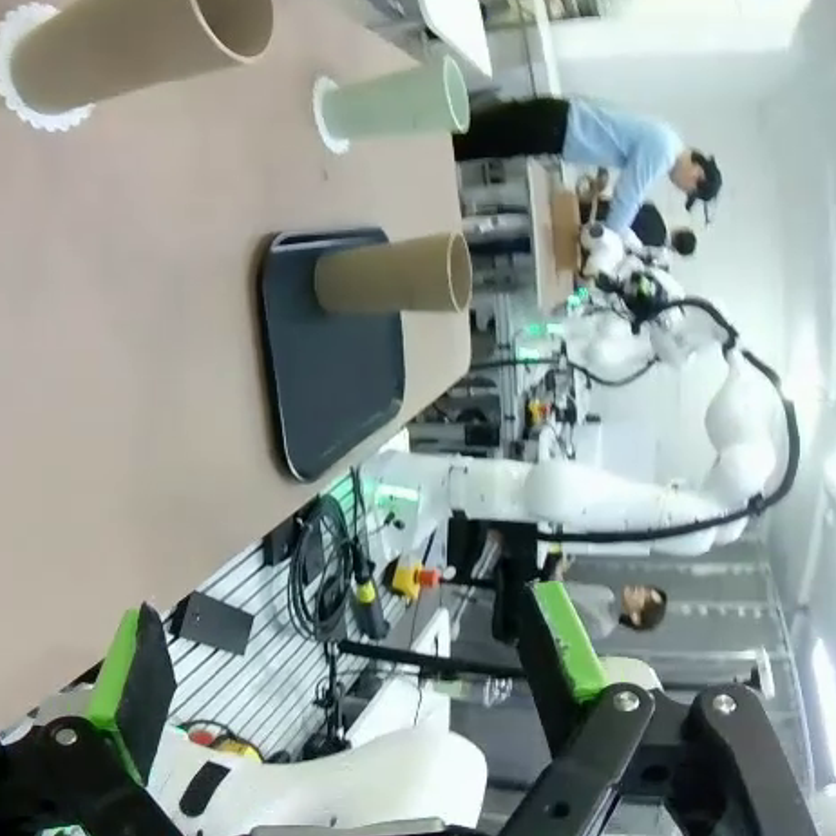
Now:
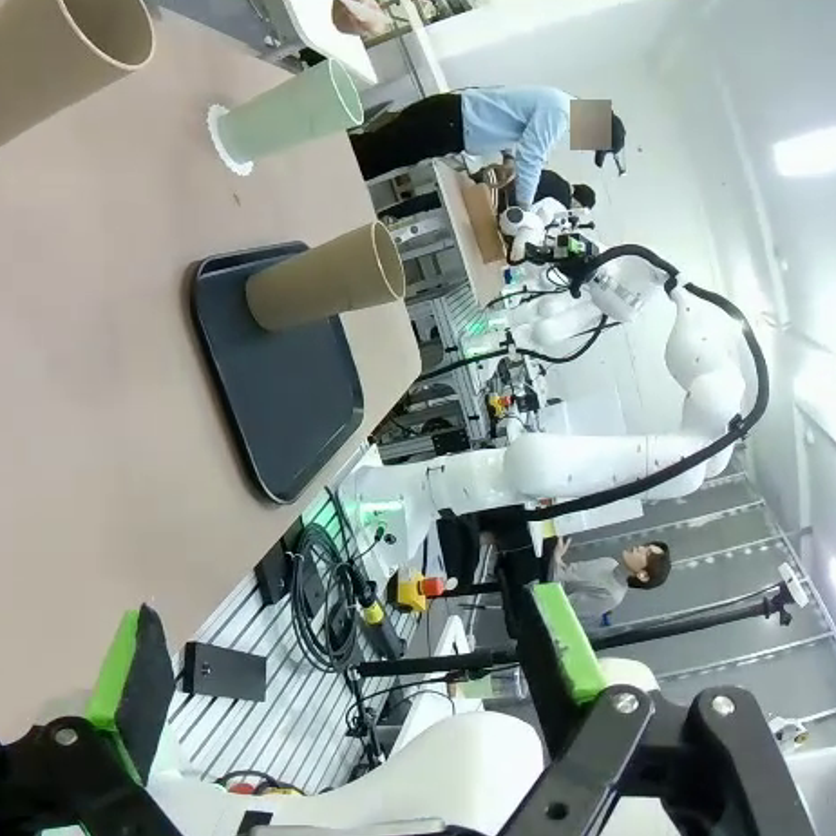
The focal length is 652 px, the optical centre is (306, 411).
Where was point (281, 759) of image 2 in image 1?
[245, 713]
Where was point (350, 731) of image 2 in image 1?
[316, 701]
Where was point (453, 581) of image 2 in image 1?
[451, 570]
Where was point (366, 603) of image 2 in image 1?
[361, 581]
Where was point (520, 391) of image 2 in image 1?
[561, 402]
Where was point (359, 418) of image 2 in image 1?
[395, 409]
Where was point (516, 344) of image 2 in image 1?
[568, 357]
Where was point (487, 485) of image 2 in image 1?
[505, 497]
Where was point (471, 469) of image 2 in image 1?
[493, 477]
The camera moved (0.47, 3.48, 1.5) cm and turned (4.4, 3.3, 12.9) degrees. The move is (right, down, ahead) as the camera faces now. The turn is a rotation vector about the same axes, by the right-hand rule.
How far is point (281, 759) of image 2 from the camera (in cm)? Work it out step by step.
Same point in image 1: (245, 713)
Lens distortion: too large to triangulate
Depth ≈ 81.0 cm
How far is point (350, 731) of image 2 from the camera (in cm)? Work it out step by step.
Same point in image 1: (316, 701)
Lens distortion: too large to triangulate
Depth ≈ 98.5 cm
